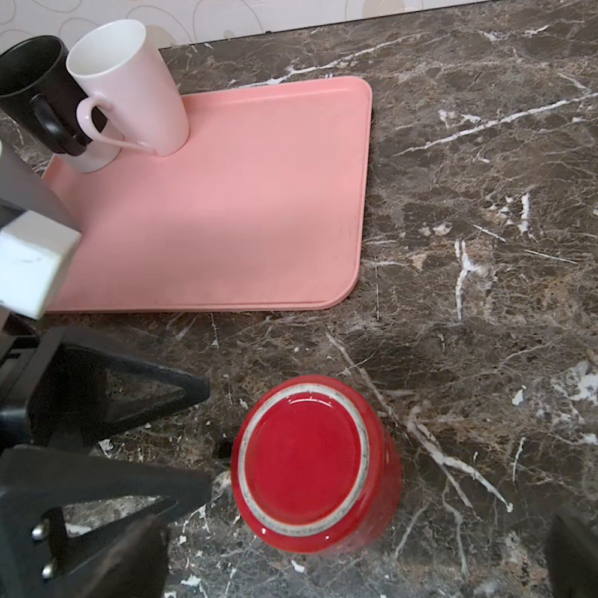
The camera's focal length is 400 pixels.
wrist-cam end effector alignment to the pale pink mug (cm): left: 21.7, up: 10.6
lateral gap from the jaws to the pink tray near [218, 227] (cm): left: 13.7
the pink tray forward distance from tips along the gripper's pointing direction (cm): 32.4
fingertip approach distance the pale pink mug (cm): 35.0
